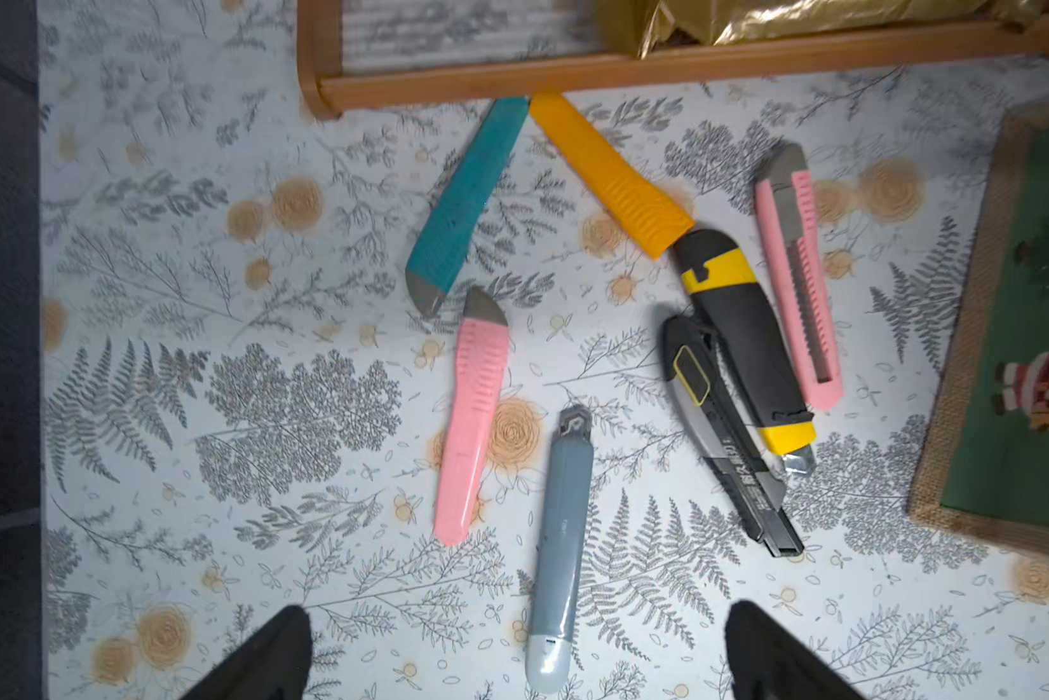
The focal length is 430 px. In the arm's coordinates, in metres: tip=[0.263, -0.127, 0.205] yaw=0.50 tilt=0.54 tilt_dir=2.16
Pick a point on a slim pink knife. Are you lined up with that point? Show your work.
Slim pink knife: pixel (483, 340)
Spot straight below the gripper: (529, 481)
Gap right in the picture ≈ -0.029 m
Gap up in the picture ≈ 0.088 m
Picture right, in the arm's axes = (cos(yaw), sin(yaw)) = (cos(0.50), sin(0.50)) = (0.878, 0.479)
Picture up, in the arm's axes = (-sin(yaw), cos(yaw)) = (-0.479, 0.878)
Move = gap right * picture right + gap up * picture up = -0.029 * (0.878, 0.479) + 0.088 * (-0.479, 0.878) = (-0.068, 0.063) m
New position = tip + move = (0.263, -0.127) + (-0.068, 0.063) = (0.195, -0.064) m
Distance to move = sqrt((-0.068)^2 + 0.063^2) = 0.093 m
Lined up (within 0.02 m)? 0.093 >= 0.02, so no
